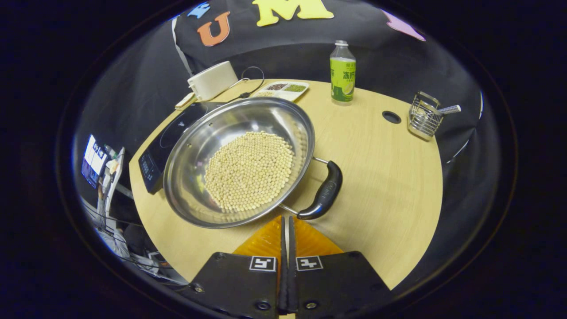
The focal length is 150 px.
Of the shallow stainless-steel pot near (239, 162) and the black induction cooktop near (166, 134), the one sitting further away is the black induction cooktop.
